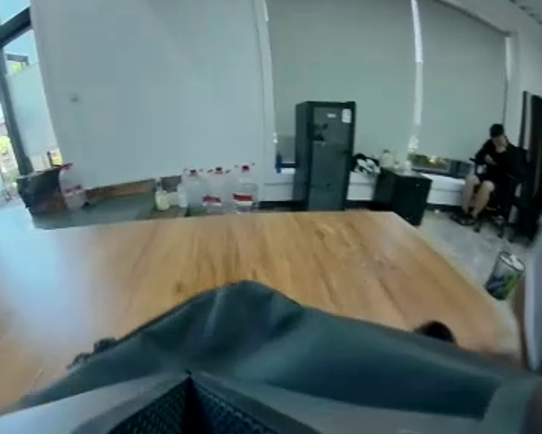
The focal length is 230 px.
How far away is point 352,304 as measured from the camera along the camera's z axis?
9.03 inches

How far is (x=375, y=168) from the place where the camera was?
8.793 feet

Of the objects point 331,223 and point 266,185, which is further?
point 266,185

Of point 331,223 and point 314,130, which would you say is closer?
point 331,223

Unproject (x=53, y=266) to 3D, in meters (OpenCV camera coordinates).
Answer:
(-0.311, 0.063, 0.226)

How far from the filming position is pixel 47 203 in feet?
6.112

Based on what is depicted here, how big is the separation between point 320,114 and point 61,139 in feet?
8.714

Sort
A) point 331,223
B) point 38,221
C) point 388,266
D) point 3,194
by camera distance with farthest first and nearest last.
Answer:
point 3,194
point 38,221
point 331,223
point 388,266

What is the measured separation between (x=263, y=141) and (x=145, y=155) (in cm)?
122.7

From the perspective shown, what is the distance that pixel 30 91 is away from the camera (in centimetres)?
181.4

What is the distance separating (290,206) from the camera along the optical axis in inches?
103.49

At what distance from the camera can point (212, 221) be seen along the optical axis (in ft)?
1.174

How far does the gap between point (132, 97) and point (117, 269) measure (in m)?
2.415

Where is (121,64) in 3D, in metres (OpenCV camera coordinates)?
(-1.316, -1.615, 1.791)

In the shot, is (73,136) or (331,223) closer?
(331,223)

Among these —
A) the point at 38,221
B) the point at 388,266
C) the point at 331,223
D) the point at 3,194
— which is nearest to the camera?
the point at 388,266

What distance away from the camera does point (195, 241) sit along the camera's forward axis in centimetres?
30.6

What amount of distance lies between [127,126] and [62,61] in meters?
1.091

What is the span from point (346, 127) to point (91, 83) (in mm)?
2450

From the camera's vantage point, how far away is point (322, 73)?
2345mm

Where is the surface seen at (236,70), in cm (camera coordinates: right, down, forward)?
(-24.2, -140.5, 207.3)

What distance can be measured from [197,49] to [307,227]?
7.708 ft

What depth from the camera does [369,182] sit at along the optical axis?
2.821 meters
